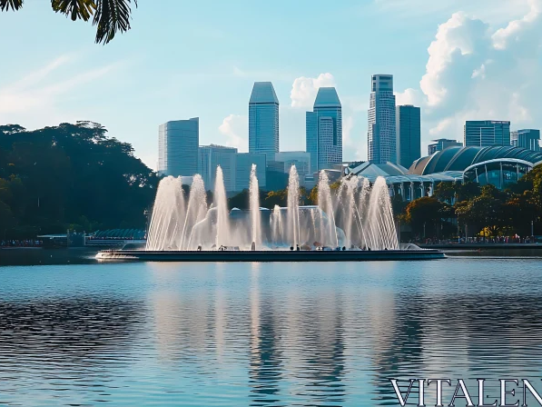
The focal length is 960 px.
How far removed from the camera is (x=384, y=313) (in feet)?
98.0

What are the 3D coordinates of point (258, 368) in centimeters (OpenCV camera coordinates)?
(-25, 330, 1928)

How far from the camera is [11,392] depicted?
665 inches

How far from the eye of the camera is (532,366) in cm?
1880

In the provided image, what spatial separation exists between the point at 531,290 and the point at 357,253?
35348 mm

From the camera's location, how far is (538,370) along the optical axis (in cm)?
1840

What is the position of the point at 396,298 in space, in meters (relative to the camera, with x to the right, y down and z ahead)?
(4.65, 3.52, 35.82)

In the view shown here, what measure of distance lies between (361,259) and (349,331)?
49564 mm

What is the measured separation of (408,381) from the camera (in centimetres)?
1753

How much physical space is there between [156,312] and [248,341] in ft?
27.2

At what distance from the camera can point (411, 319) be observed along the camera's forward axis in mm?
28021

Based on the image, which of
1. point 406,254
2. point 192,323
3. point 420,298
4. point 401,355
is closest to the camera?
point 401,355

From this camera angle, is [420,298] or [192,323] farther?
[420,298]

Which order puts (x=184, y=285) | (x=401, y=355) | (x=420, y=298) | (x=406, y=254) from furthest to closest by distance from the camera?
1. (x=406, y=254)
2. (x=184, y=285)
3. (x=420, y=298)
4. (x=401, y=355)

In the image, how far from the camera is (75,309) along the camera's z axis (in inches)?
1266

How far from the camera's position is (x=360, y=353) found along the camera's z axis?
21.0 meters

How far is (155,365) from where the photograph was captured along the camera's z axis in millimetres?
19653

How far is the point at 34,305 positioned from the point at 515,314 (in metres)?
16.4

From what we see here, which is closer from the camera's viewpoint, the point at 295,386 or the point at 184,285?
the point at 295,386

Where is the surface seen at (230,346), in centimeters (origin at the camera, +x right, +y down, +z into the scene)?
(-95, 334, 2248)

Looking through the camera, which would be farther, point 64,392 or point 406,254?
point 406,254

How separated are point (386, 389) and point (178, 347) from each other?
688 cm

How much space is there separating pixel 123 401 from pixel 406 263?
5593 cm
